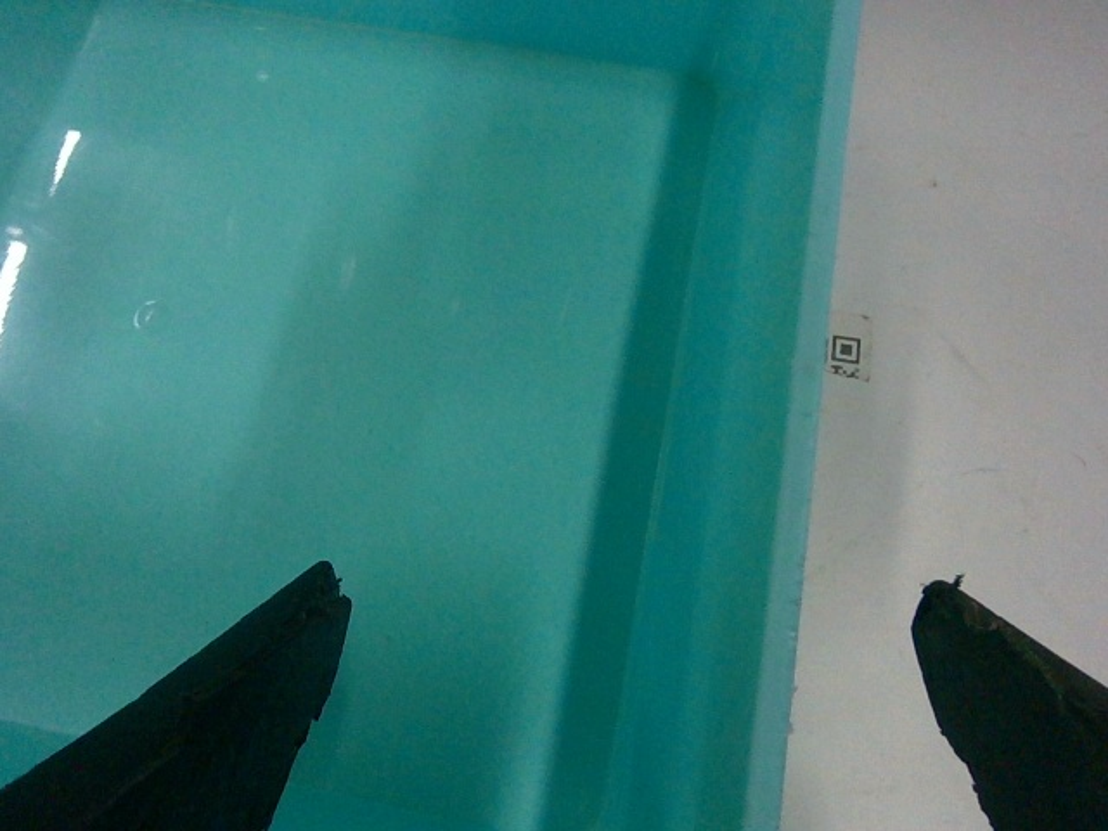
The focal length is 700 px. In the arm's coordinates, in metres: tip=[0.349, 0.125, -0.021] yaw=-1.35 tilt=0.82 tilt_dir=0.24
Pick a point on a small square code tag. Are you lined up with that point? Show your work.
Small square code tag: pixel (847, 355)
Spot straight below the gripper: (611, 608)
Error right in the image ≈ 0.067 m
Error up in the image ≈ 0.069 m
Image right, in the arm's axes = (cos(yaw), sin(yaw)) = (cos(-1.35), sin(-1.35)) = (0.219, -0.976)
Image up, in the arm's axes = (-sin(yaw), cos(yaw)) = (0.976, 0.219)
Move = error right × image right + error up × image up = 0.067 × (0.219, -0.976) + 0.069 × (0.976, 0.219) = (0.082, -0.050) m
New position = tip + move = (0.349, 0.125) + (0.082, -0.050) = (0.431, 0.075) m
Distance to move = √(0.082² + (-0.050)²) = 0.096 m
Lined up (within 0.02 m)? 0.096 ≥ 0.02, so no
